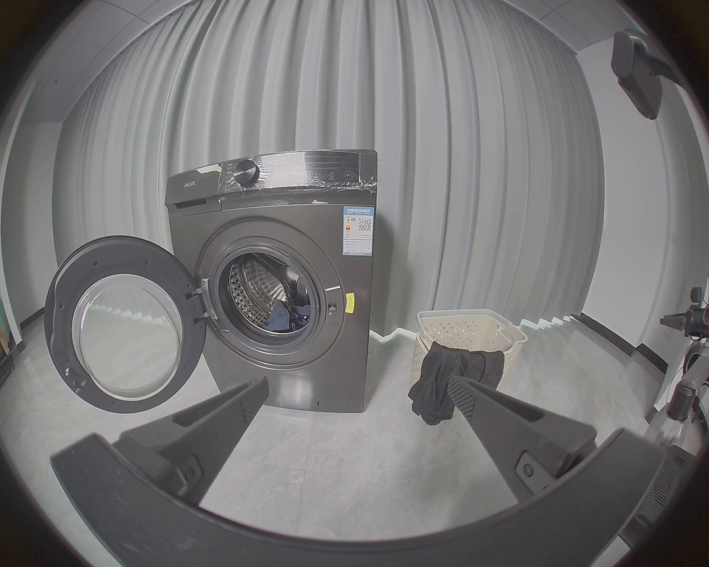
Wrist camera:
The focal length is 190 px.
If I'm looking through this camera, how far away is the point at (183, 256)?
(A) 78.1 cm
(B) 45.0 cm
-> B
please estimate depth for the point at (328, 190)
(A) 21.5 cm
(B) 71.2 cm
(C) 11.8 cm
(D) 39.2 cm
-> D
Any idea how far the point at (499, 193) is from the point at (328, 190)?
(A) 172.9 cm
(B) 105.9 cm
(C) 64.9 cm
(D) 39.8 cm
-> B
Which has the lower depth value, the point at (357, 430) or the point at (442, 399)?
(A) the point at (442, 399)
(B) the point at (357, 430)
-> A
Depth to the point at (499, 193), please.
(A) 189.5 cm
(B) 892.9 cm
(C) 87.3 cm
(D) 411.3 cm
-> C
